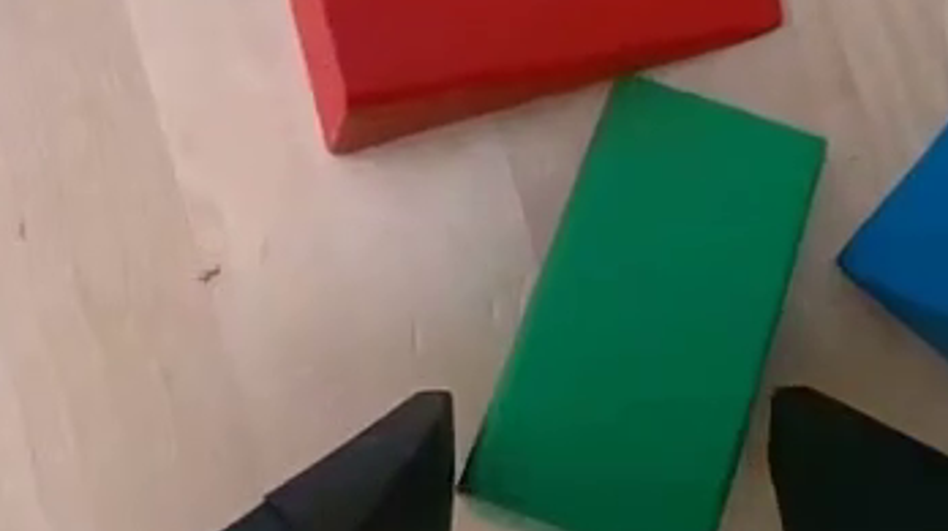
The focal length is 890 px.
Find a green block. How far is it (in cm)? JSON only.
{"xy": [600, 469], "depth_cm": 10.4}
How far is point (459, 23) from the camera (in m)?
0.104
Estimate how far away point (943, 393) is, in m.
0.119
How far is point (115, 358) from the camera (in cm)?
12.8
